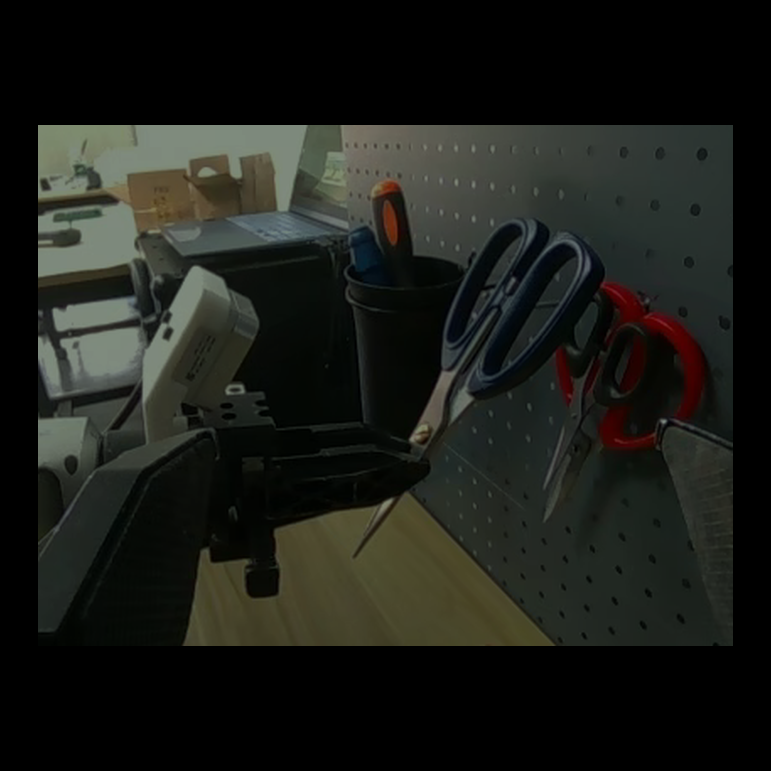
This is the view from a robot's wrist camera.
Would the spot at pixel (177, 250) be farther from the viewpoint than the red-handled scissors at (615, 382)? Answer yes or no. yes
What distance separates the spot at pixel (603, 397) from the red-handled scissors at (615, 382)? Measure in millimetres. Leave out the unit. 10
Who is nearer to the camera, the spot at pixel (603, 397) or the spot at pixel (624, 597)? spot at pixel (603, 397)
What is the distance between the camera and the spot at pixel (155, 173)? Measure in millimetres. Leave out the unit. 1333
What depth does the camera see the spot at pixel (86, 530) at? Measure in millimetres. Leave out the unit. 72
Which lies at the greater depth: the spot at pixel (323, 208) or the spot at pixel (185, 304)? spot at pixel (323, 208)
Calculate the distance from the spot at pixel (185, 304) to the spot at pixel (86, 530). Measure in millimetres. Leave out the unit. 177
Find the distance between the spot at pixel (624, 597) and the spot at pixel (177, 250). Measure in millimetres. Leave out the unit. 770
